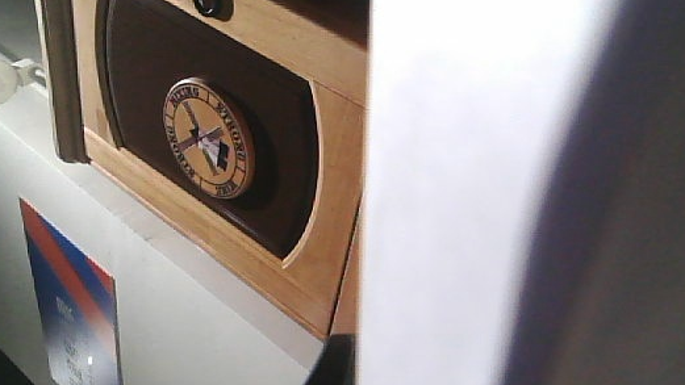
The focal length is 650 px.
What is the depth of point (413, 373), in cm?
10.0
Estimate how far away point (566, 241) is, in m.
0.081
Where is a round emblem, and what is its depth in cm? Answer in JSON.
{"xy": [209, 137], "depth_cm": 88.6}
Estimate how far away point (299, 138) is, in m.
0.778
